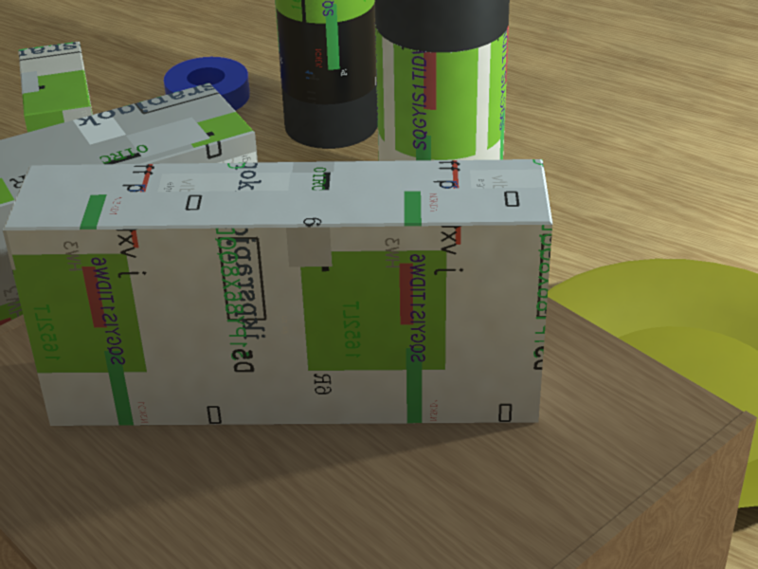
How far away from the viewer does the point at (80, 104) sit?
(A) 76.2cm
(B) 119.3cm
(A)
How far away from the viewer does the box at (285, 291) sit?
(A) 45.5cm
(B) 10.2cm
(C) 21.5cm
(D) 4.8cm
(A)
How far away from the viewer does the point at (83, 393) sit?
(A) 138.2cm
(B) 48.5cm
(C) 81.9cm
(B)
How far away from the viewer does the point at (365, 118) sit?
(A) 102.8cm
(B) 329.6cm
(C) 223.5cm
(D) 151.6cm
(A)
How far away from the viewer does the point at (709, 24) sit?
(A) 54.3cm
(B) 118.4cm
(B)
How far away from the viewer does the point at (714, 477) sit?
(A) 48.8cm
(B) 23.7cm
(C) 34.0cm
(A)
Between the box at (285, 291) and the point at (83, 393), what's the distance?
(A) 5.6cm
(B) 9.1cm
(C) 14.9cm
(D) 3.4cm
(B)
